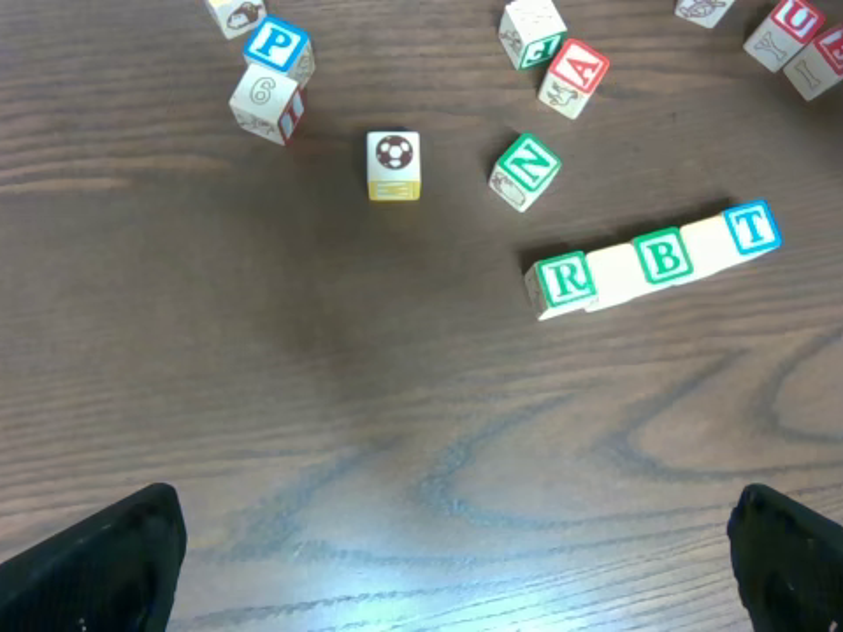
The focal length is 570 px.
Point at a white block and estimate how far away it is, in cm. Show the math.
Position in the image: (831, 55)
Edges: (811, 44), (838, 80)
Size in pixels = √((838 − 811)² + (80 − 44)²) = 45 px
True size ≈ 3.0 cm
Depth = focal length × true size / size in pixels = 570 × 3.0 / 45 = 38.0 cm
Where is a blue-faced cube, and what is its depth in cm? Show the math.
Position in the image: (278, 50)
Edges: (252, 35), (313, 61)
Size in pixels = √((313 − 252)² + (61 − 35)²) = 66 px
True size ≈ 3.7 cm
Depth = focal length × true size / size in pixels = 570 × 3.7 / 66 = 32.0 cm
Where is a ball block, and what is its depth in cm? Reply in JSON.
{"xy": [531, 27], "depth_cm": 34.9}
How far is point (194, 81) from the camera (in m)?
0.35
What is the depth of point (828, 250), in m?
0.38
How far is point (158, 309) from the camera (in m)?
0.33
